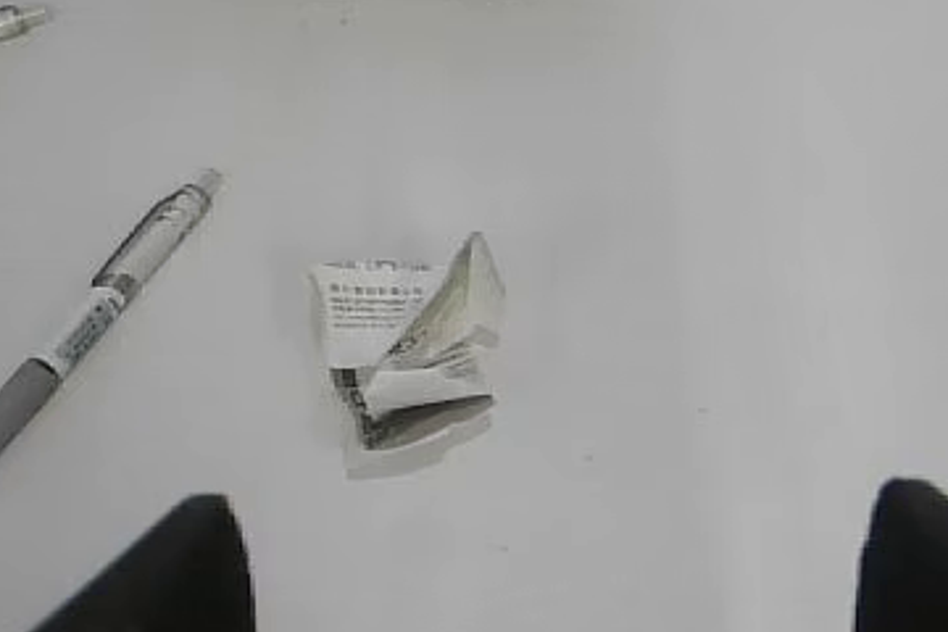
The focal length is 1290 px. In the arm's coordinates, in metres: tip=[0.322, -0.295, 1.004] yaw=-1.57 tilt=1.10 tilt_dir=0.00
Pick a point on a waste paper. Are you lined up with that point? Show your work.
Waste paper: pixel (409, 343)
Spot straight below the gripper: below the picture
Error right in the picture ≈ -0.041 m
Error up in the picture ≈ 0.183 m
Picture right, in the arm's axes = (cos(yaw), sin(yaw)) = (cos(-1.57), sin(-1.57)) = (0.001, -1.000)
Picture up, in the arm's axes = (-sin(yaw), cos(yaw)) = (1.000, 0.001)
Move = error right · picture right + error up · picture up = -0.041 · (0.001, -1.000) + 0.183 · (1.000, 0.001) = (0.183, 0.041) m
Goal = tip + move = (0.322, -0.295) + (0.183, 0.041) = (0.505, -0.254) m
Length of the move = √(0.183² + 0.041²) = 0.188 m
Lined up (within 0.02 m)? 0.188 ≥ 0.02, so no
